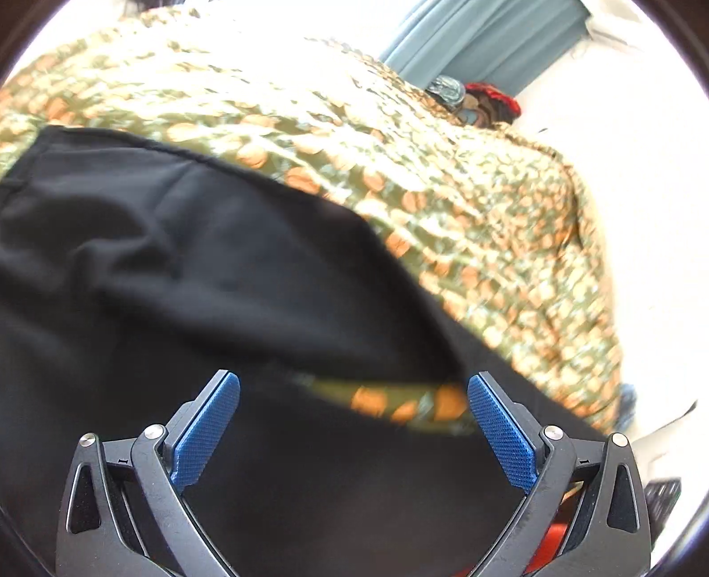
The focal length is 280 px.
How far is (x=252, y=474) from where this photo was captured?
128 mm

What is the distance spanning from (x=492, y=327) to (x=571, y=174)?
0.903 m

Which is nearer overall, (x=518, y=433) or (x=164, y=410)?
(x=518, y=433)

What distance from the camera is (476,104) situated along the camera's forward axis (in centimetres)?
160.0

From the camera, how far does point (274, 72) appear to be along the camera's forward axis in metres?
0.417

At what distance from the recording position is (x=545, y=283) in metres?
0.644

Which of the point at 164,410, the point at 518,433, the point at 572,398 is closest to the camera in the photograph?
the point at 518,433

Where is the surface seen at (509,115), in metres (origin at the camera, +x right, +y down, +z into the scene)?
(1.199, -1.339, 1.555)

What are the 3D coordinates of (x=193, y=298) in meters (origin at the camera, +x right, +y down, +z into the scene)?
(-0.103, 0.006, 0.154)

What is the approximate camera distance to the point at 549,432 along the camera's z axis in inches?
2.35

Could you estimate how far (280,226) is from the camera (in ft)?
0.798

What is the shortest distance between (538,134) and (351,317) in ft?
5.643

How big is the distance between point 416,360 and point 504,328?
0.259 metres

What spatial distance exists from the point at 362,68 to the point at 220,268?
1086mm

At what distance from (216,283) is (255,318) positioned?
38 millimetres

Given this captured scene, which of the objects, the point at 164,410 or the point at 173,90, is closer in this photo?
the point at 164,410

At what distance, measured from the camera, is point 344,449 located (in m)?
0.170

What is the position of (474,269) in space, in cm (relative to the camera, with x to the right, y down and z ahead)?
(20.2, -3.3, 43.3)

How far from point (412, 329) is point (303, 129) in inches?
12.03

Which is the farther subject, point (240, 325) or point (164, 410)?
point (240, 325)

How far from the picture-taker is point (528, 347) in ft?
1.445

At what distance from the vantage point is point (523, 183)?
788 mm

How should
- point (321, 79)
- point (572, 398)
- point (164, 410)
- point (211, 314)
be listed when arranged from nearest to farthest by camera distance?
point (164, 410) → point (211, 314) → point (572, 398) → point (321, 79)
